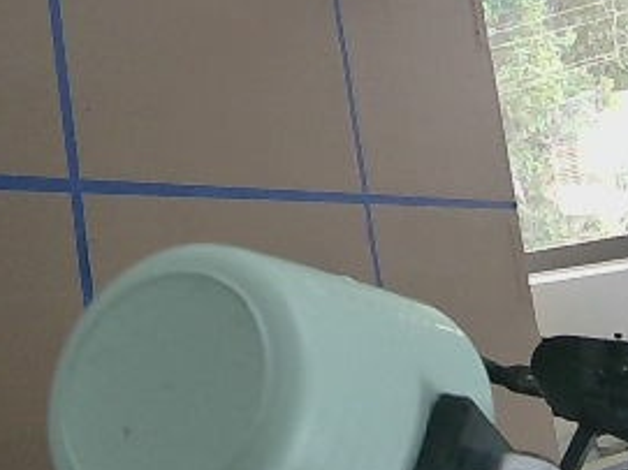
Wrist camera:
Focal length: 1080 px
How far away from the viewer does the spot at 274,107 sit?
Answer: 0.979 m.
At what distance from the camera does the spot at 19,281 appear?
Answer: 0.705 m.
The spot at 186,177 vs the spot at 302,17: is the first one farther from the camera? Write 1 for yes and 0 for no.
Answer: 0
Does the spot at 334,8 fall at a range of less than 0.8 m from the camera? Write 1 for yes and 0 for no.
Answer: 0
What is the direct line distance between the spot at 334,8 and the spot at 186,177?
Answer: 0.325 m.
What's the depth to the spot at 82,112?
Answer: 0.774 m.
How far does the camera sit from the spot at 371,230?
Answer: 1.085 m.
